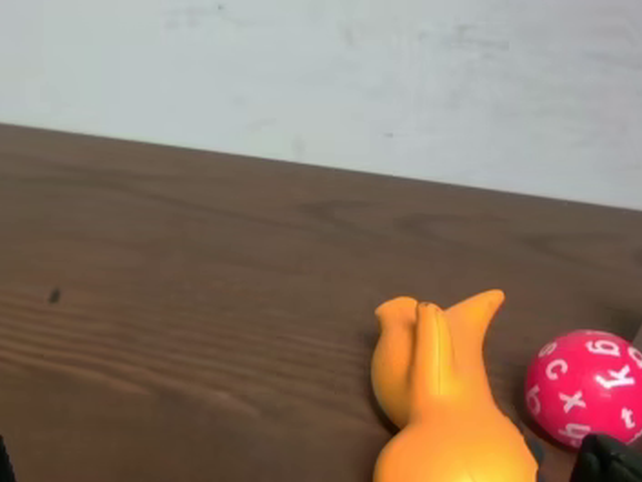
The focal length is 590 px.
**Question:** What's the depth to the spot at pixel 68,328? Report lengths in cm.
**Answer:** approximately 36.0 cm

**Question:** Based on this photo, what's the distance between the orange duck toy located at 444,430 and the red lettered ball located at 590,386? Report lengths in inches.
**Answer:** approximately 4.1 in

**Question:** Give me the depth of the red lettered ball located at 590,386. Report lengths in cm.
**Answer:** approximately 31.1 cm

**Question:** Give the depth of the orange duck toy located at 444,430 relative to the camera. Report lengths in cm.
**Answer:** approximately 25.4 cm

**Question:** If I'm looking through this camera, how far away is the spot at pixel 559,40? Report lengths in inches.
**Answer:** approximately 21.6 in

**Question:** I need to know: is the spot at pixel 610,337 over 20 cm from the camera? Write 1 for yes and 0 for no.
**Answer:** 1

